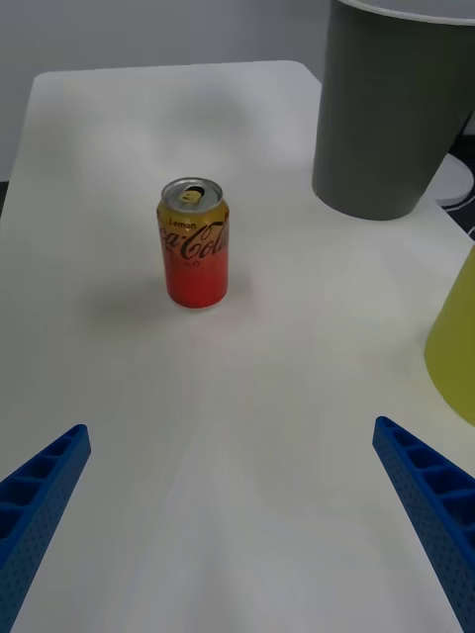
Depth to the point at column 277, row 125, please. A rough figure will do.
In this image, the depth of the point at column 277, row 125 is roughly 723 millimeters.
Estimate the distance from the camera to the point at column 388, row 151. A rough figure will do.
Relative to the camera, the point at column 388, row 151 sits at a depth of 455 millimeters.
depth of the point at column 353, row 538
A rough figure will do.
Relative to the camera, the point at column 353, row 538 sits at a depth of 281 millimeters.
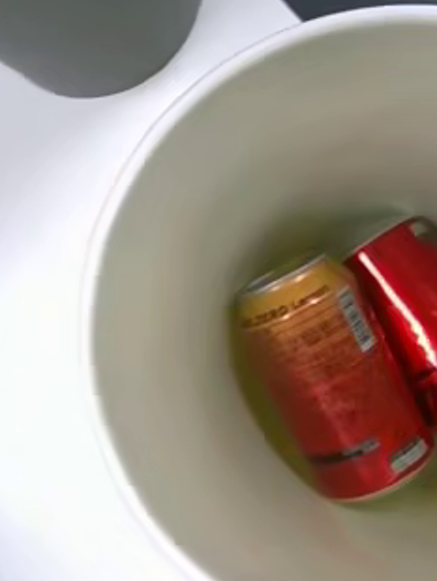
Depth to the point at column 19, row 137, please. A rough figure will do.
In this image, the depth of the point at column 19, row 137 is roughly 538 millimeters.
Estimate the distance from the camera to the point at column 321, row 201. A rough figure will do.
Relative to the camera, the point at column 321, row 201 sits at a depth of 383 millimeters.
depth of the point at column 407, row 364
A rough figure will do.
Relative to the camera, the point at column 407, row 364 sits at a depth of 384 millimeters.
